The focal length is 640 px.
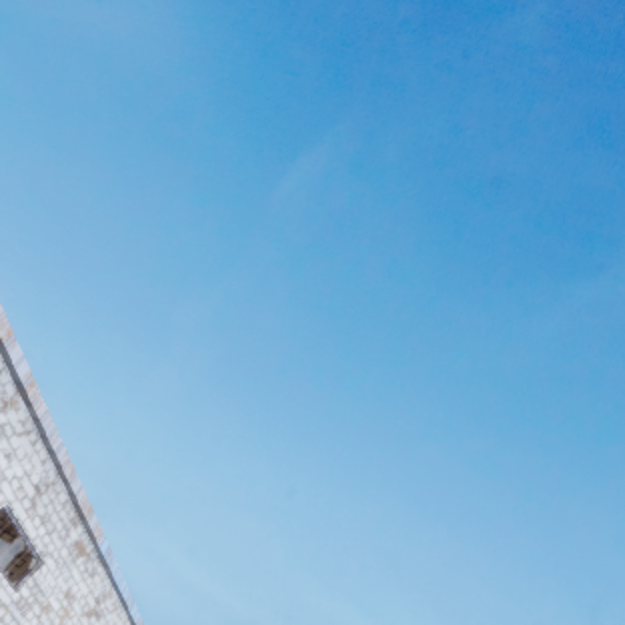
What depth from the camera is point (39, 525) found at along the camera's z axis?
17.1 metres

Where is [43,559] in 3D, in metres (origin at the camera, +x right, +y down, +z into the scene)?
(-7.64, 7.18, 17.60)

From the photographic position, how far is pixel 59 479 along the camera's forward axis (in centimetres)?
1743

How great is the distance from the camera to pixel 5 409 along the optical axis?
15.3m

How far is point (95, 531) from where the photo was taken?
18.9 meters

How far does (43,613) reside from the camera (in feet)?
59.5

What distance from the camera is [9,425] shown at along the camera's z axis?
50.8 ft

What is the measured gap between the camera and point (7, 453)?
15608mm

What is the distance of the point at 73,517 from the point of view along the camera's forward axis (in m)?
18.3

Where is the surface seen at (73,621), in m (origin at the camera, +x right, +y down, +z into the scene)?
(-7.73, 10.11, 19.53)

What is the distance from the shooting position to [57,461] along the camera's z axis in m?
16.9
